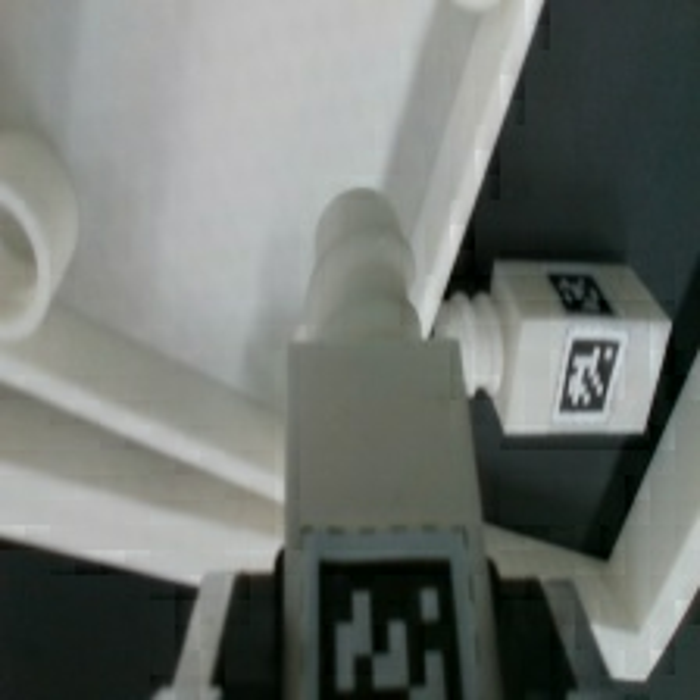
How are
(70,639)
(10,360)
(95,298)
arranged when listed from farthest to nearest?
(70,639)
(95,298)
(10,360)

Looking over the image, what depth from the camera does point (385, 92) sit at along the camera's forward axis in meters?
0.182

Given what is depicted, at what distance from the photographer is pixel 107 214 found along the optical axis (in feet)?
0.595

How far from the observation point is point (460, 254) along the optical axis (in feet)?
0.687

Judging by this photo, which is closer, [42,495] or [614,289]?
[42,495]

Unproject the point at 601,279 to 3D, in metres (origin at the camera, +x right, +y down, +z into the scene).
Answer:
(0.103, -0.015, 0.208)

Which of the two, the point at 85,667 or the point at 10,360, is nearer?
the point at 10,360

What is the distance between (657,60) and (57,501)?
0.819ft

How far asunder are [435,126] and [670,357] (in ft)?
0.463

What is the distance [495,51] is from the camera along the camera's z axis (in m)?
0.163

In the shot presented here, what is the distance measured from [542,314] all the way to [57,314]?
183 mm

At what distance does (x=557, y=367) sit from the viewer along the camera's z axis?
0.197m

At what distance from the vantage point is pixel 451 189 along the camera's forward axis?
0.181 meters

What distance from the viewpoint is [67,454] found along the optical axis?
18.8cm

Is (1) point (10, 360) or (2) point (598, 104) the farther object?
(2) point (598, 104)

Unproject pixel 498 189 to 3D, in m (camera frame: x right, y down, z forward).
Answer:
(0.059, -0.036, 0.203)

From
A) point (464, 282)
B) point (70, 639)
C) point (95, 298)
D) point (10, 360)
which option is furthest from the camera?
point (70, 639)

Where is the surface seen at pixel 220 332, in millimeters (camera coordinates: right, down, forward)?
(-55, -3, 201)

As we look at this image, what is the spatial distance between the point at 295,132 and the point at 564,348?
11.4 cm

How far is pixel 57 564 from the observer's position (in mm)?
231

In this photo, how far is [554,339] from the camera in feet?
0.633

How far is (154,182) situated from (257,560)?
9.3cm

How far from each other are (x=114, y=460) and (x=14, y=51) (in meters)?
0.087
